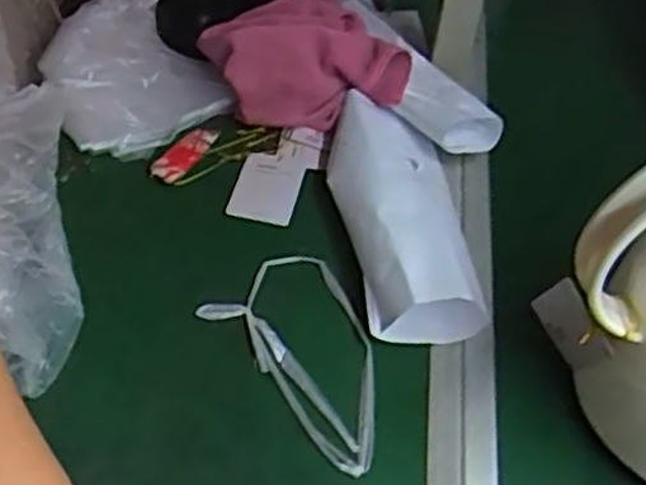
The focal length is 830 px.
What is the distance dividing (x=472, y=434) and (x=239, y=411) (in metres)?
0.14

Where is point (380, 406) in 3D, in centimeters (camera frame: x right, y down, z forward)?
(3.5, 10.7, 55.4)

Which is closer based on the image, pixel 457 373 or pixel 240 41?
pixel 457 373

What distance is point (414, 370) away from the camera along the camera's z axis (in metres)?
0.57

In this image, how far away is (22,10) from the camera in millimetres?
855

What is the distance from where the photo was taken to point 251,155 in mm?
681

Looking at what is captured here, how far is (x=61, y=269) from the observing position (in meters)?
0.51

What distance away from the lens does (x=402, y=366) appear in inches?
22.50

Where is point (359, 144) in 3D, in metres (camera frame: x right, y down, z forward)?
(0.026, -0.077, 0.668)

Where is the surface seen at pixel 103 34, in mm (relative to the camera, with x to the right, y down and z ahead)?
(-206, -196, 756)

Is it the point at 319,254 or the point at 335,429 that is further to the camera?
the point at 319,254

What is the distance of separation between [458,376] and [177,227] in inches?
9.07

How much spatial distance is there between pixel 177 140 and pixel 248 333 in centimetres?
20.1

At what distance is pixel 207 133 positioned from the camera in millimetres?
692

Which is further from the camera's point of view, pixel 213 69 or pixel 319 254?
pixel 213 69

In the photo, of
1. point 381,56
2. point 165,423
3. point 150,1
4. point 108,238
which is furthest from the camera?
point 150,1

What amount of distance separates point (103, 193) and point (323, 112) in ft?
0.63

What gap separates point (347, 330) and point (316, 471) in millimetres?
103

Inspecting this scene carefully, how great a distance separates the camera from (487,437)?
532 millimetres

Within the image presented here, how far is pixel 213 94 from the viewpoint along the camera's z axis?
71.2cm

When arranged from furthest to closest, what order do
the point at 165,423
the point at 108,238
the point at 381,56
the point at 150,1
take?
the point at 150,1, the point at 381,56, the point at 108,238, the point at 165,423

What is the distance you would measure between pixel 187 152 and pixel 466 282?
0.26 meters

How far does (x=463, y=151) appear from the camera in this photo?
0.67 m
